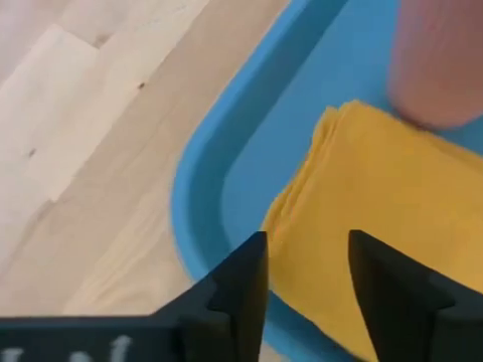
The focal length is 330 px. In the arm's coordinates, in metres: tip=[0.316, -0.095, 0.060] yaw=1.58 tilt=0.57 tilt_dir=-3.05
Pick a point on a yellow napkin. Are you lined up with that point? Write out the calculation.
Yellow napkin: pixel (389, 182)
Going straight down, the gripper lands at: (301, 247)
Error right in the picture ≈ 0.049 m
Error up in the picture ≈ 0.035 m
Picture right, in the arm's axes = (cos(yaw), sin(yaw)) = (cos(1.58), sin(1.58)) = (-0.009, 1.000)
Picture up, in the arm's axes = (-sin(yaw), cos(yaw)) = (-1.000, -0.009)
Move = error right × picture right + error up × picture up = 0.049 × (-0.009, 1.000) + 0.035 × (-1.000, -0.009) = (-0.035, 0.049) m
Goal = tip + move = (0.316, -0.095) + (-0.035, 0.049) = (0.281, -0.046) m
Length of the move = √((-0.035)² + 0.049²) = 0.060 m
Lined up (within 0.02 m)? 0.060 ≥ 0.02, so no
